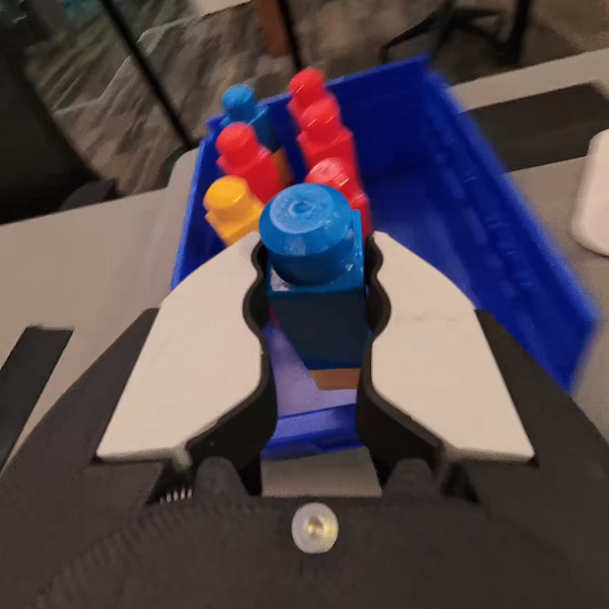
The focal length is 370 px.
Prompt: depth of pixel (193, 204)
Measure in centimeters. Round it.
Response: 28

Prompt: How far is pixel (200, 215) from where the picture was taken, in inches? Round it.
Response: 11

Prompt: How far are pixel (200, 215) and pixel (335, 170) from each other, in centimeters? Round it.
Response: 13

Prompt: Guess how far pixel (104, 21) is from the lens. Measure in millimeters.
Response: 3936

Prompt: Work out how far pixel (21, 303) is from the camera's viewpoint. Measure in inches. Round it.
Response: 20

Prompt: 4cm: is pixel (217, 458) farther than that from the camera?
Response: yes

